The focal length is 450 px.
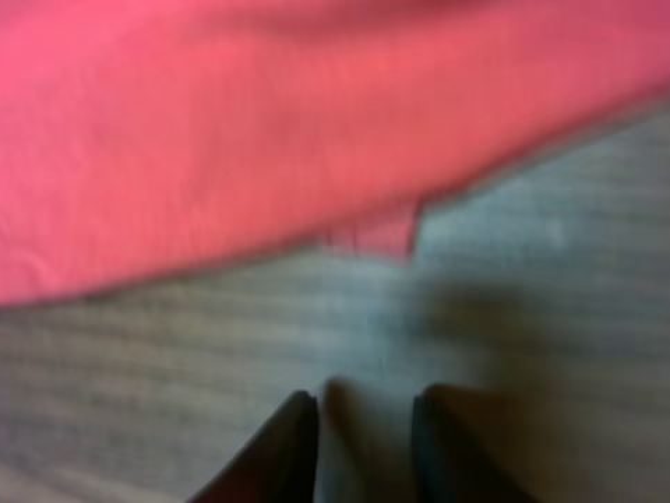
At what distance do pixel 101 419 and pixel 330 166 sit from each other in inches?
3.45

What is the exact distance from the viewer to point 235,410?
111 millimetres

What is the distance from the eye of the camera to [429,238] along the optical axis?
0.337ft

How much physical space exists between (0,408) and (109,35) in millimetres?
109

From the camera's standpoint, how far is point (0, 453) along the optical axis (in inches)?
5.00

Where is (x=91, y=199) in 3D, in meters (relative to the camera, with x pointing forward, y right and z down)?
(0.130, -0.068, -0.015)

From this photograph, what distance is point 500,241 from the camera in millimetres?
99

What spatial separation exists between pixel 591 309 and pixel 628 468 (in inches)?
1.27

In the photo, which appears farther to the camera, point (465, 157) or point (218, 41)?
point (218, 41)

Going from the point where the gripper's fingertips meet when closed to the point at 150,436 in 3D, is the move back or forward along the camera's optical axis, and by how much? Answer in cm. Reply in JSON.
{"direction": "forward", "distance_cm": 2.1}

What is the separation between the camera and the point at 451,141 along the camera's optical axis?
0.339 feet

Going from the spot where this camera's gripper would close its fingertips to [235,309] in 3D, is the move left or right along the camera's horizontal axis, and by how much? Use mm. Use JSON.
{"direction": "left", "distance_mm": 30}

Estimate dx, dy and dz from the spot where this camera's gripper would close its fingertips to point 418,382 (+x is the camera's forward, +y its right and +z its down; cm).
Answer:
(0.5, 1.3, -0.5)

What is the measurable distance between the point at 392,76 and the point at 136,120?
0.073m

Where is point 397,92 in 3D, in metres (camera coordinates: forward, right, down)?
(0.108, 0.015, -0.038)

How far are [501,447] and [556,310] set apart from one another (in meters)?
0.031

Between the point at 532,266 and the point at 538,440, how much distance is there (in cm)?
3.7

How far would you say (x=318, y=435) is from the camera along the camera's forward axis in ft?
0.344

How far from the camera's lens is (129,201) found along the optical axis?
126 millimetres

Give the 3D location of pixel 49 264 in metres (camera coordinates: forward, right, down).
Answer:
(0.131, -0.079, 0.004)

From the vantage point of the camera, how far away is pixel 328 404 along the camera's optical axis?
4.13 inches

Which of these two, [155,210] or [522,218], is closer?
[522,218]

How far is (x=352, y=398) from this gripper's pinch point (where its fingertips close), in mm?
9

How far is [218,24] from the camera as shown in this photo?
0.413 ft

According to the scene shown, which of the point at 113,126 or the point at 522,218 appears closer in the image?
the point at 522,218
